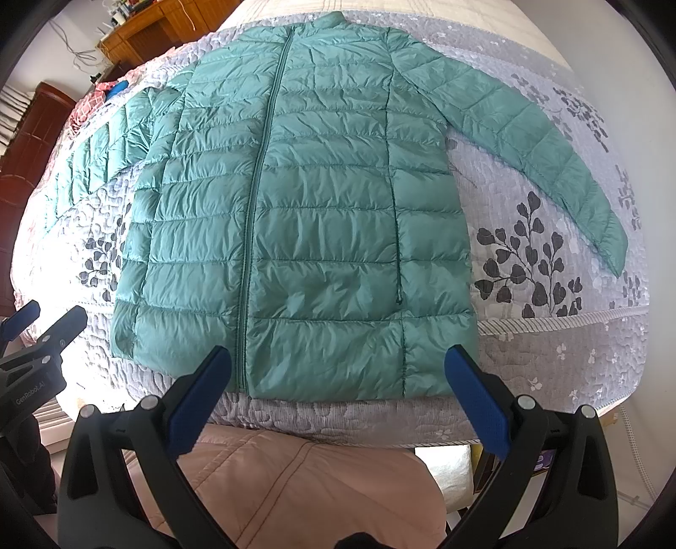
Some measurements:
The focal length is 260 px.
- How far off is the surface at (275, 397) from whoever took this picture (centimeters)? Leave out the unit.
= 21.9
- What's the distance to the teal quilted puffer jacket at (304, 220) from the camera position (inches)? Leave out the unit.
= 9.3
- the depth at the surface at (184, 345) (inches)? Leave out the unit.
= 8.8
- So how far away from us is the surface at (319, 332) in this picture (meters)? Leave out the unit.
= 0.223
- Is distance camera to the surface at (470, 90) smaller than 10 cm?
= No
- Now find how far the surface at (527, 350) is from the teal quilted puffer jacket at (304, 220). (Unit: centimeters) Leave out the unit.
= 27.4
